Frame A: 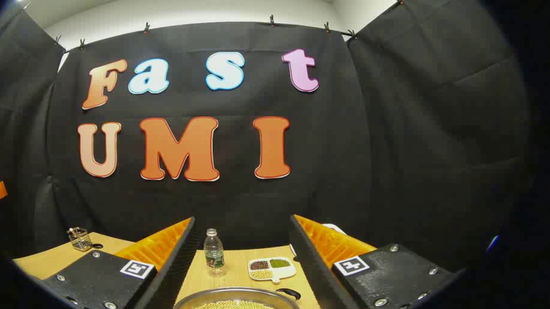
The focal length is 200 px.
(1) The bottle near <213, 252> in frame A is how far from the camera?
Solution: The bottle near <213, 252> in frame A sits about 49.7 cm away.
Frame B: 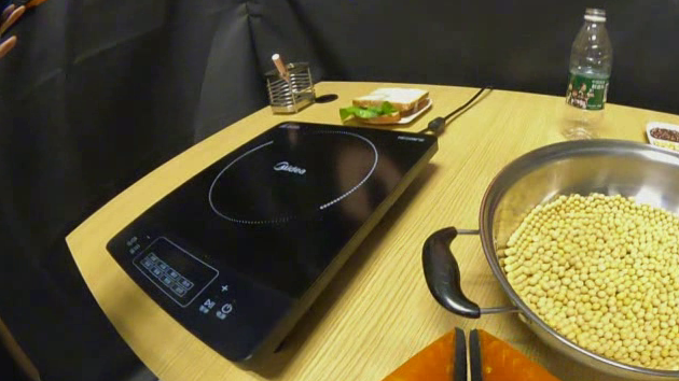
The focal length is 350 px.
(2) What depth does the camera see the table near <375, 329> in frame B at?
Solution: Approximately 23.7 cm.
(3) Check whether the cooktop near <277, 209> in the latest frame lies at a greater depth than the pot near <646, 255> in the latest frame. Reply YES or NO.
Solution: YES.
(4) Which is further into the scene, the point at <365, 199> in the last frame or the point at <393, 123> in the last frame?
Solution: The point at <393, 123> in the last frame, by depth.
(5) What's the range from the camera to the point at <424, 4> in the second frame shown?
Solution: About 67.6 cm from the camera.
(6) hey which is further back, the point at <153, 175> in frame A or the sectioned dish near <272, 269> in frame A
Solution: The point at <153, 175> in frame A, it's more distant.
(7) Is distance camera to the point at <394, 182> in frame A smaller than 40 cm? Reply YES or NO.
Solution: NO.
